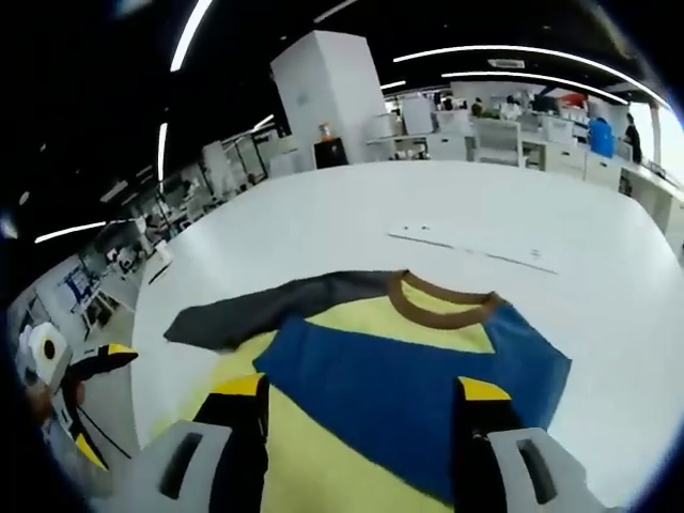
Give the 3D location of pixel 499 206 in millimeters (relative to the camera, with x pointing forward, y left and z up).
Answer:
(394, -305, 146)

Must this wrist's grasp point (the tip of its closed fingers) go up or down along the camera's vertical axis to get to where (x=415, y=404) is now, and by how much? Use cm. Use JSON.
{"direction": "down", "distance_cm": 5.1}

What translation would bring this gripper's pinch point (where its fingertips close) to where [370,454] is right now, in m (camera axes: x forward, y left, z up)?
(0.009, 0.000, -0.084)

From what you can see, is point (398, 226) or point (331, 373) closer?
point (331, 373)

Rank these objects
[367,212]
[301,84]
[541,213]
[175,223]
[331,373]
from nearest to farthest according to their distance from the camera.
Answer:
[331,373] < [541,213] < [367,212] < [301,84] < [175,223]

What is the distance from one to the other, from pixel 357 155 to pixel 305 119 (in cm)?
92.2

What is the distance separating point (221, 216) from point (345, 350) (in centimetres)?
120.1

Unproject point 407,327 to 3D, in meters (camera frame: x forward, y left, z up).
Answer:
(0.229, -0.055, -0.054)

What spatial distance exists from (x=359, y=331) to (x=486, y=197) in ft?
1.437

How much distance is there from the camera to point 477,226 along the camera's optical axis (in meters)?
0.355

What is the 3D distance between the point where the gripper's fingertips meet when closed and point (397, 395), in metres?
0.070

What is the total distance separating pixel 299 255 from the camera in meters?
0.426

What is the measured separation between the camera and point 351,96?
2151 mm

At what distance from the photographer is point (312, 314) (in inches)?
11.01

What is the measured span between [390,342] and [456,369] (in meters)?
0.072

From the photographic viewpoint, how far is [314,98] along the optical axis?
7.053 ft

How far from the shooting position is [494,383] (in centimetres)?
15.2

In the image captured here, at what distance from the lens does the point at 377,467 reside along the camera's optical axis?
0.127m

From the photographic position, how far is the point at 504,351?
17.1 centimetres

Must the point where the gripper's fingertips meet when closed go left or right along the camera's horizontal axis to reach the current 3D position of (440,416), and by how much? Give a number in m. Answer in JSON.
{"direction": "right", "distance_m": 0.057}

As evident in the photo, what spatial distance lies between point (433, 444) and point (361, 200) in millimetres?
571

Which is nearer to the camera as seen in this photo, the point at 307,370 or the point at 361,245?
the point at 307,370

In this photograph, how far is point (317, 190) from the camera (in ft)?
2.670

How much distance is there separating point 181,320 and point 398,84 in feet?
23.169

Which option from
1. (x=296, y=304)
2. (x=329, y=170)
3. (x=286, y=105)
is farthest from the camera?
(x=286, y=105)

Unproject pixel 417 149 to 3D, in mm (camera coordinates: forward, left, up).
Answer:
(2341, -743, 1520)

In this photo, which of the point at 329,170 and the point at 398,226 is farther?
the point at 329,170
